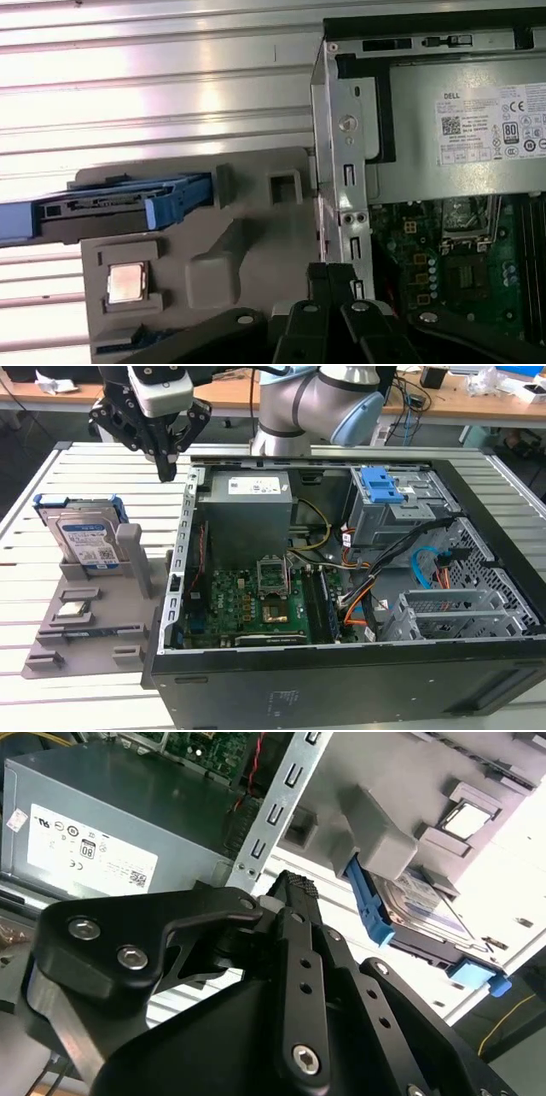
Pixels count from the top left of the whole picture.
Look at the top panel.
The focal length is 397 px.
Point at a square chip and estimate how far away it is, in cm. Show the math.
Location: (126, 282)
Edge pixels: (108, 282), (146, 282)
Apparent span = 146 - 108 = 38 px
Physical span ≈ 3.4 cm
Depth = focal length · physical span / apparent span = 397 · 3.4 / 38 = 35.5 cm
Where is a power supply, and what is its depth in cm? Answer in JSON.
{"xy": [484, 133], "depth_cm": 22.3}
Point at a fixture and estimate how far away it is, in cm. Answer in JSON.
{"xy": [256, 244], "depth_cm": 36.8}
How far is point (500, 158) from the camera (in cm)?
22.2
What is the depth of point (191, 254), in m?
0.365
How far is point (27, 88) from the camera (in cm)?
37.8
